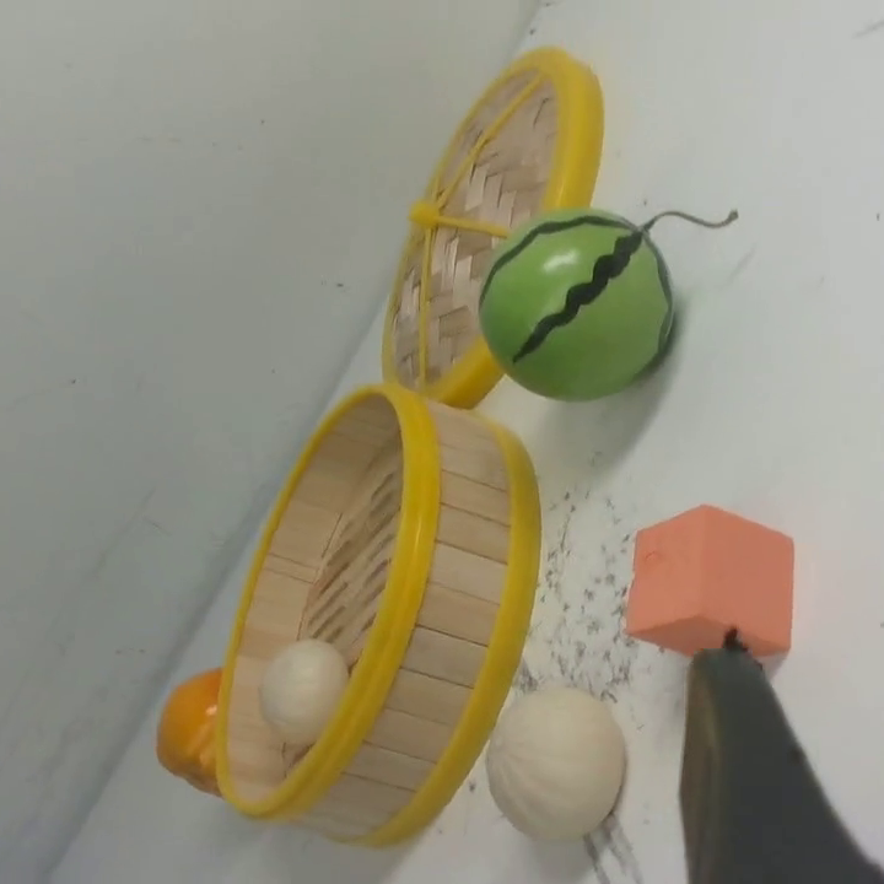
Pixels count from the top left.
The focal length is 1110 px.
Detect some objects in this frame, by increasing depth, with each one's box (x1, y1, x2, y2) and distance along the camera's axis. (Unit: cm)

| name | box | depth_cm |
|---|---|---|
| orange cube block | [625, 505, 794, 657] | 32.9 |
| green toy watermelon | [479, 209, 674, 400] | 41.4 |
| bamboo steamer basket | [216, 384, 540, 846] | 46.6 |
| bamboo steamer basket | [382, 48, 603, 408] | 58.5 |
| orange toy pumpkin | [157, 669, 221, 796] | 64.9 |

